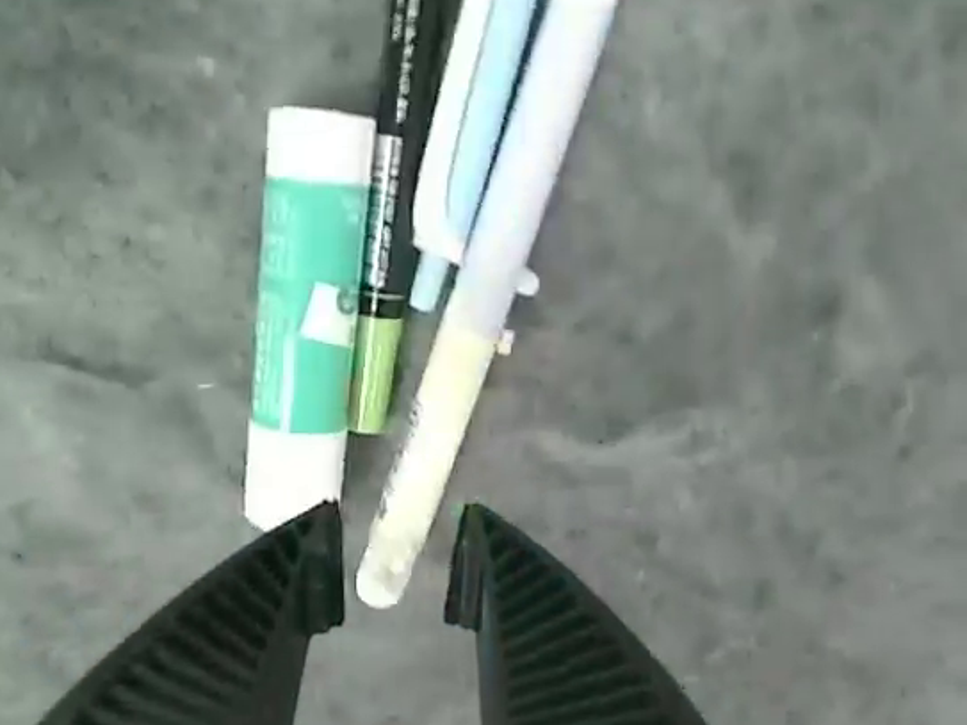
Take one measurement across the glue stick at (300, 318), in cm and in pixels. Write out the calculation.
Physical span ~ 1.9 cm
Endpoints: (257, 316), (355, 322)
Span in pixels = sqrt((355 - 257)**2 + (322 - 316)**2) = 98 px
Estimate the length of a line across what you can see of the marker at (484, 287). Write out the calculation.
Physical span ~ 1.2 cm
Endpoints: (458, 278), (514, 297)
Span in pixels = sqrt((514 - 458)**2 + (297 - 278)**2) = 59 px
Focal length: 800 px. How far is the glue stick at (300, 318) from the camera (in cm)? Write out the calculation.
Distance from the camera = focal length * physical span / span in pixels = 800 * 1.9 / 98 = 15.5 cm
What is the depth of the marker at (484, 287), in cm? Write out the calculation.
Distance from the camera = focal length * physical span / span in pixels = 800 * 1.2 / 59 = 16.3 cm
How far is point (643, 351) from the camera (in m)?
0.175
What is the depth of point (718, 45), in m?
0.161
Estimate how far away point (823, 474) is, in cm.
18.4
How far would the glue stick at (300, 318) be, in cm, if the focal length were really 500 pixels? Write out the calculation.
Distance from the camera = focal length * physical span / span in pixels = 500 * 1.9 / 98 = 9.7 cm
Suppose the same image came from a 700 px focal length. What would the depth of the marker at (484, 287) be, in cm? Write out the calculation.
Distance from the camera = focal length * physical span / span in pixels = 700 * 1.2 / 59 = 14.2 cm
